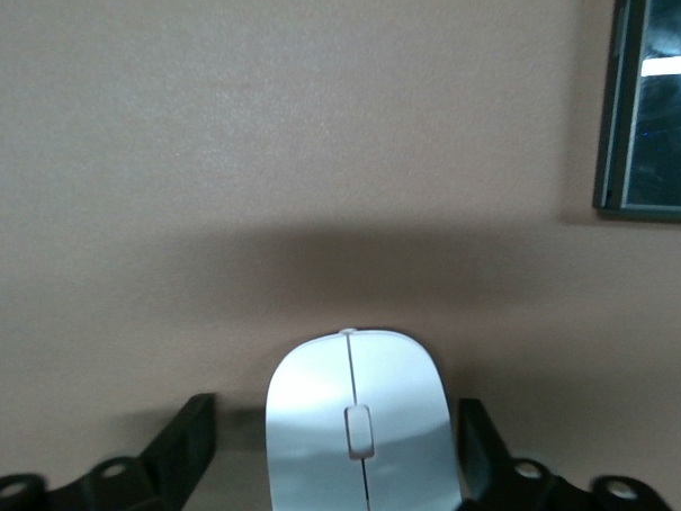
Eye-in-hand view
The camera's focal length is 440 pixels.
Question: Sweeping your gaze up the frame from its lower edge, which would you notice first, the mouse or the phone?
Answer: the mouse

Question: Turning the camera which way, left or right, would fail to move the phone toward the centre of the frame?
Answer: left

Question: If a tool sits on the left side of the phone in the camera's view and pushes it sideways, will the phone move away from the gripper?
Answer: yes

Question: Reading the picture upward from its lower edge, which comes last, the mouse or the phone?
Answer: the phone

